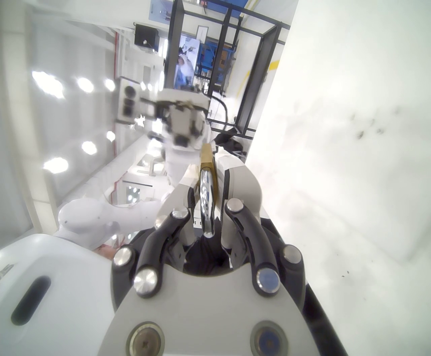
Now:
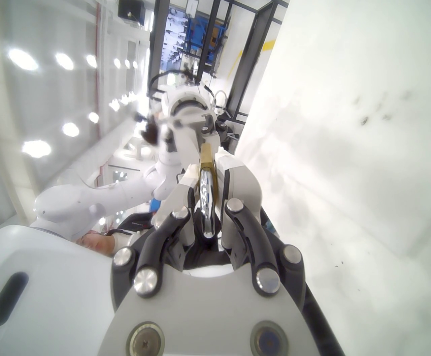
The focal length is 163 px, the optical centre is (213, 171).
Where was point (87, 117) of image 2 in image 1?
[104, 136]
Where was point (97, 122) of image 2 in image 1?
[113, 140]
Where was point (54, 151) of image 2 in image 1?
[72, 167]
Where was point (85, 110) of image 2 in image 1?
[103, 129]
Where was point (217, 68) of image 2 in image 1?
[226, 88]
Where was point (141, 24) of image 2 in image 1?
[156, 50]
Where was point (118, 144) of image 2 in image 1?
[132, 160]
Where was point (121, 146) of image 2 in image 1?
[135, 162]
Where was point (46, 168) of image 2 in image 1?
[64, 183]
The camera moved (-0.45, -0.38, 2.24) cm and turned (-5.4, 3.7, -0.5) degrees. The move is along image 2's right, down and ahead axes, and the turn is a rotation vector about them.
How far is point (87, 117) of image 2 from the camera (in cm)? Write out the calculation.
Same point in image 1: (104, 136)
Lens distortion: too large to triangulate
Depth by eye: about 392.0 cm
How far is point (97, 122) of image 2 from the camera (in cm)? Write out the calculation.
Same point in image 1: (113, 140)
Lens distortion: too large to triangulate
Depth by eye: about 426.4 cm
